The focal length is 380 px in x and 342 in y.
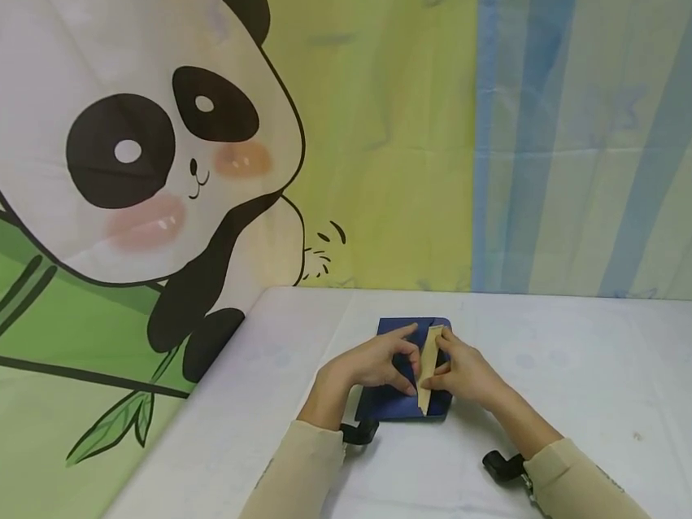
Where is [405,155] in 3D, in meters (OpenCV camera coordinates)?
(0.099, -0.188, 0.623)

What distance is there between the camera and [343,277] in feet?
2.750

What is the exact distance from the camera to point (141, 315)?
0.533 metres

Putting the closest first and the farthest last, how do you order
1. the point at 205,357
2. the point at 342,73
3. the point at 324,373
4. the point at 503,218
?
1. the point at 324,373
2. the point at 342,73
3. the point at 503,218
4. the point at 205,357

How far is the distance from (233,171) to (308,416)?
1.540 ft

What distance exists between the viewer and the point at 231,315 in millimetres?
752

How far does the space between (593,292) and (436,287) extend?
1.029 feet

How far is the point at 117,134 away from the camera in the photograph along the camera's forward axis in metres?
0.492

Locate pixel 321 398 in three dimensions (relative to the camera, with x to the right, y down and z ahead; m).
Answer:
(-0.030, 0.193, 0.481)

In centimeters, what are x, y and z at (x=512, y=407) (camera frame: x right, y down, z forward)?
(20.2, 20.1, 43.3)

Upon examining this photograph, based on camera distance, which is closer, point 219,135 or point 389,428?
point 389,428

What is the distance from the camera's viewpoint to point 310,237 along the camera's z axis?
79.0 cm

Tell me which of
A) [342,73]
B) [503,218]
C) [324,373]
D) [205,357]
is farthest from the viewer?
[205,357]

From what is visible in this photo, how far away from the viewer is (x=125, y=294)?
0.508 metres

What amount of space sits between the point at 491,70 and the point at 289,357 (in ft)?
1.955

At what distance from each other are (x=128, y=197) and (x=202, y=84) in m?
0.237

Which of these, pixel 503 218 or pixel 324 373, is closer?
pixel 324 373

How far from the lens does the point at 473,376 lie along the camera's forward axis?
48.3 centimetres

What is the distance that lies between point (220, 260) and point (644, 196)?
28.28 inches

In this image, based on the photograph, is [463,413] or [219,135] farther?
[219,135]

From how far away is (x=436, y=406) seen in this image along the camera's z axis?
55.1cm

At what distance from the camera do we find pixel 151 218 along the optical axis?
530 millimetres

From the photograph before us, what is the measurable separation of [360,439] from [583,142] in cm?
56.7
